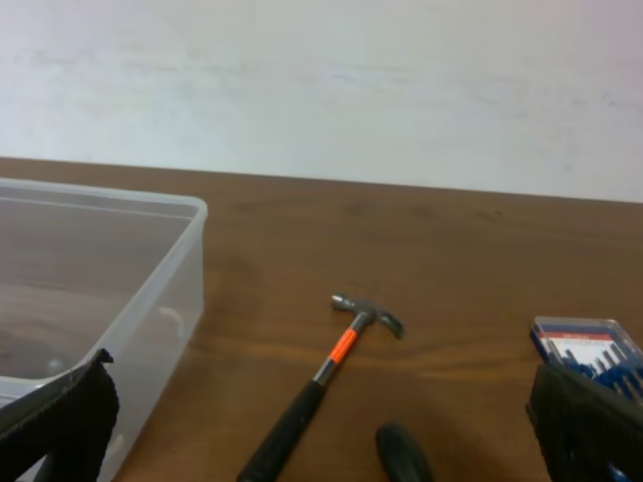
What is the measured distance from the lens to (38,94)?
574 millimetres

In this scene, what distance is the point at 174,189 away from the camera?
0.57m

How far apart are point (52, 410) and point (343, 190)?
0.53 metres

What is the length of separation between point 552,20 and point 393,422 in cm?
47.5

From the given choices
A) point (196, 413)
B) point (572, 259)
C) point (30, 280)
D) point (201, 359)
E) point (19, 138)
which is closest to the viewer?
point (196, 413)

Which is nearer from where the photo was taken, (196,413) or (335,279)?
(196,413)

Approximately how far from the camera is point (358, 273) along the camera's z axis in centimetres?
42.7

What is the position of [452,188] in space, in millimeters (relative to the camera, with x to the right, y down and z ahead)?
(184, -75, 614)

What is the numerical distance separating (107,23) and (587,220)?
0.64 metres

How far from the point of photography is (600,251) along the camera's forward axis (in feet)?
1.60

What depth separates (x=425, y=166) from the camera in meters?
0.59

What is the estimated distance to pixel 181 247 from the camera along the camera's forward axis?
0.28 m

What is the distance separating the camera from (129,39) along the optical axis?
0.52 meters

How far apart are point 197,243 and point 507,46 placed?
42.8cm

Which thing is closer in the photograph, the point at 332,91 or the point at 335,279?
the point at 335,279

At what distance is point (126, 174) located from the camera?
1.990 ft

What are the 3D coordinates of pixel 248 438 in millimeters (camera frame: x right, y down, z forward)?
(-45, 123, 269)

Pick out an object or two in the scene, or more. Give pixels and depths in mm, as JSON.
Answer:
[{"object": "black-handled screwdriver", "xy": [403, 453], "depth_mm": 262}, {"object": "small hammer", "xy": [323, 378], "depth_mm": 311}]
